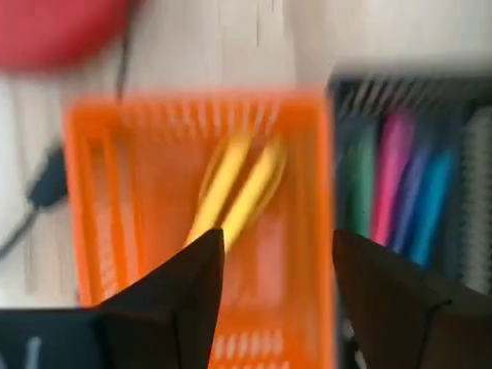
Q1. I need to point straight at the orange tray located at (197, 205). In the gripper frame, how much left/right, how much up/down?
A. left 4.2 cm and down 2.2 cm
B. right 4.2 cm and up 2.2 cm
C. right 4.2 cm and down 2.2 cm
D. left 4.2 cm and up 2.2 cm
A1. A.

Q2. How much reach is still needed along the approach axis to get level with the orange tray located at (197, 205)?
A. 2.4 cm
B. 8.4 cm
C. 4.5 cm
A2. B.

